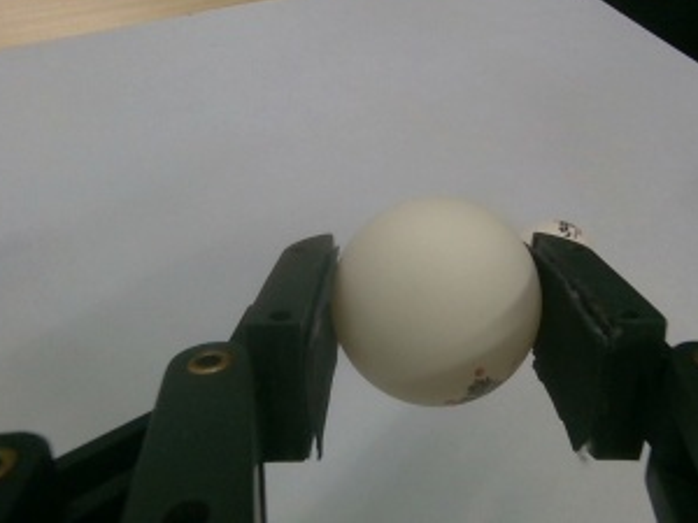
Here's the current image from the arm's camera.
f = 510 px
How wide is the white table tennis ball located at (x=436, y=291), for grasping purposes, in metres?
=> roughly 0.033m
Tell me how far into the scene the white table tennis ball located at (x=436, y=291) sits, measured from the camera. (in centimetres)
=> The white table tennis ball located at (x=436, y=291) sits about 6.8cm away.
